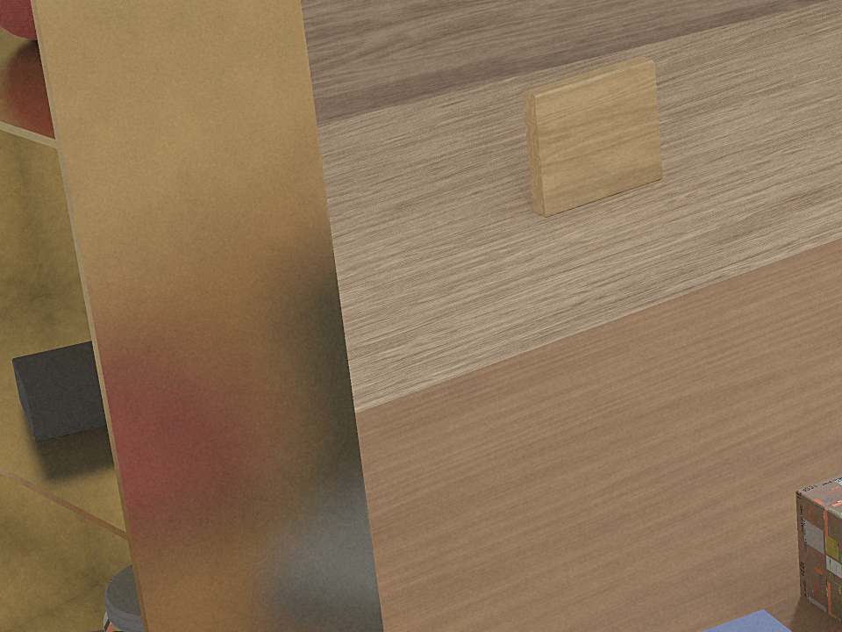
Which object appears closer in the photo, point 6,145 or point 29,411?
point 29,411

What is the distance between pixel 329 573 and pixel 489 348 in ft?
7.97

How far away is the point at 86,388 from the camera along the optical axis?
139.5 cm

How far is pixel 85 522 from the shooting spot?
1676mm

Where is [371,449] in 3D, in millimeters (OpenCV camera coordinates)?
(-39, 106, 1858)

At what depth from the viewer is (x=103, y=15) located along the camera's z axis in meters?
1.19

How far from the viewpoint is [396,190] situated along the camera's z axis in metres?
4.51

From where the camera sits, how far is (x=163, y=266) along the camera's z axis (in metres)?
1.25

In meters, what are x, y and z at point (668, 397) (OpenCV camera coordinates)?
(0.199, 0.065, 1.887)

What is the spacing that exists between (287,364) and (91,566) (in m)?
0.43

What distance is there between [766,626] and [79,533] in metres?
0.50

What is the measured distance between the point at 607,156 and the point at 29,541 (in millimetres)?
2787

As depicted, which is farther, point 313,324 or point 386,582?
point 386,582

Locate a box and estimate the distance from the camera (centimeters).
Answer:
(60, 391), 139.1 centimeters

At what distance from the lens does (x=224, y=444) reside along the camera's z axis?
1.31 metres

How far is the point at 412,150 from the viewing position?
4705mm

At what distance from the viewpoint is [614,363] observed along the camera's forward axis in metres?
1.95

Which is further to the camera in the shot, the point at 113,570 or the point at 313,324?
the point at 113,570
